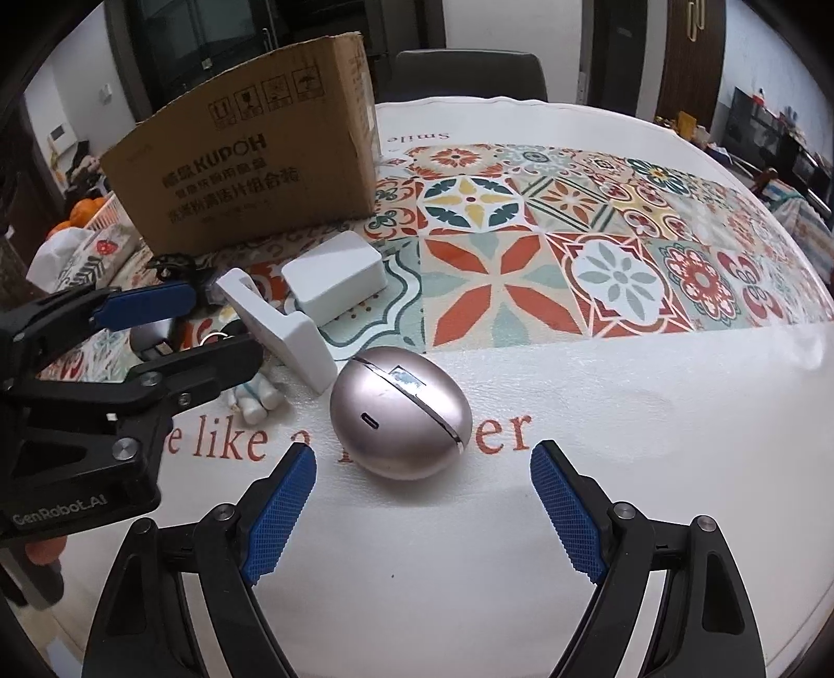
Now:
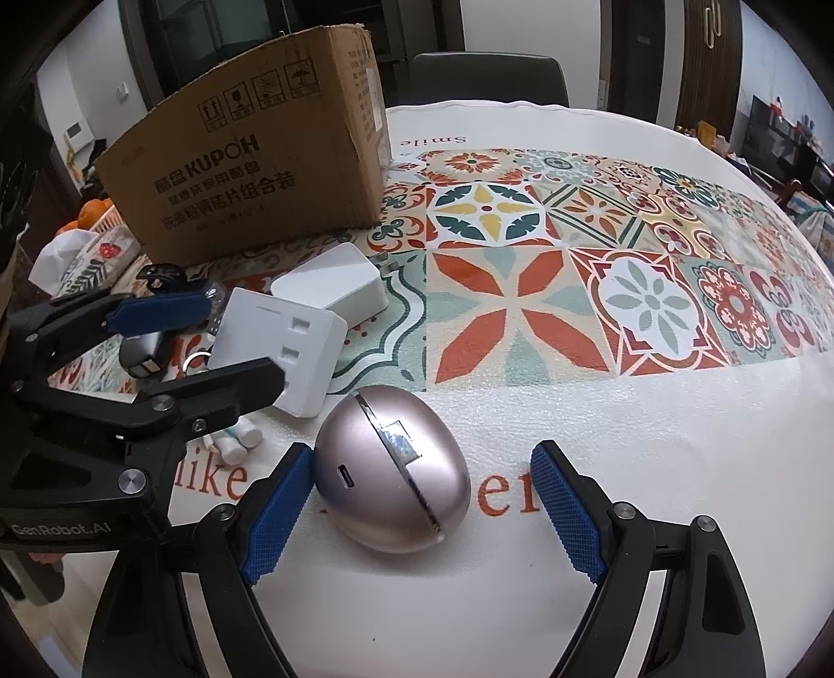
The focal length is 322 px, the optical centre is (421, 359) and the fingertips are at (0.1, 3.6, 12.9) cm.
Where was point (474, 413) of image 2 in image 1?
[468, 369]
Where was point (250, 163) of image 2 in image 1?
[257, 159]
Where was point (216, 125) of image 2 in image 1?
[225, 124]
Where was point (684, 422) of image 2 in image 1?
[652, 378]
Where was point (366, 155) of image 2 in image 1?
[363, 153]
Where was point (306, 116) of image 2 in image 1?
[311, 117]
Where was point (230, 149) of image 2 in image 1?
[238, 146]
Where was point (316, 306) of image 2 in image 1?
[324, 286]
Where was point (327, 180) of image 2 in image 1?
[329, 175]
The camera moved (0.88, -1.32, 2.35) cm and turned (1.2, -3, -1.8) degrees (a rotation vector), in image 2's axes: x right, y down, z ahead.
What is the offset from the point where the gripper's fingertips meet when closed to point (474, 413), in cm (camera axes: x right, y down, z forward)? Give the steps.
In image 1: (468, 369)
Lens distortion: small
Without the rotation = (468, 369) rotated by (-1.2, 3, 1.8) degrees = (485, 378)
Disparity in y = 378 - 413 = -35 px
Pixels from centre = 378 - 359 = 19 px
Depth = (focal length * move down - pixels from centre * move ahead) / disparity = (322 * (-1.32) - 19 * 2.35) / (-35) = (-425.04 - 44.65) / (-35) = -469.69 / (-35) = 13.4 cm
Right of the camera = (x - centre x) * depth / focal length = (474 - 421) * 13.4 / 322 = 2.2 cm
Down from the camera = (y - centre y) * depth / focal length = (413 - 359) * 13.4 / 322 = 2.2 cm
From the fingertips = (right, down, depth) - fingertips = (2.2, 2.2, 13.4) - (0.1, 3.6, 12.9) = (2.1, -1.4, 0.5) cm
Would closing now pinch that exact spot? maybe
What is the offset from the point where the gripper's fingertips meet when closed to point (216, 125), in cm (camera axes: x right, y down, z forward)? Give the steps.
In image 1: (225, 124)
Lens distortion: too large to triangulate
Depth: about 12.7 cm
Right of the camera: about -12.6 cm
Down from the camera: about -14.3 cm
From the fingertips = (right, down, depth) - fingertips = (-12.6, -14.3, 12.7) - (0.1, 3.6, 12.9) = (-12.7, -17.9, -0.2) cm
Would closing now pinch that exact spot? no
